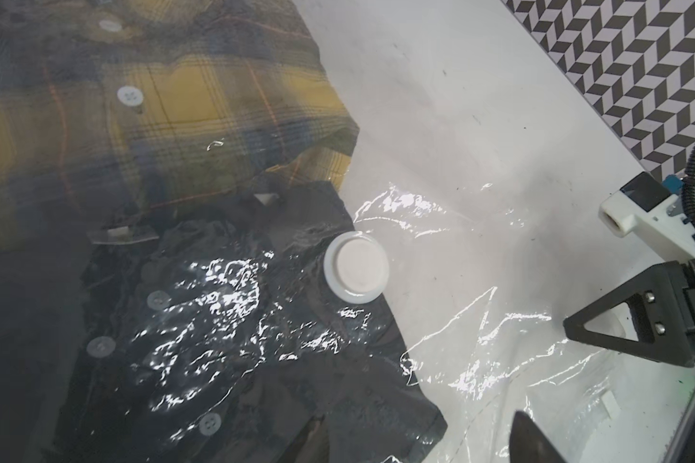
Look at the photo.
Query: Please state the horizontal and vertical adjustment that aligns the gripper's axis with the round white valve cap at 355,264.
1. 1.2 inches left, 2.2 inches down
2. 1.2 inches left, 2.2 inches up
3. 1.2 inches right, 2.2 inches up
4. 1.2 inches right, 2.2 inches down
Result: 1
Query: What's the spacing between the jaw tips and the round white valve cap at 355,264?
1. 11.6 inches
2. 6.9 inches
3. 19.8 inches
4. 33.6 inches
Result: 2
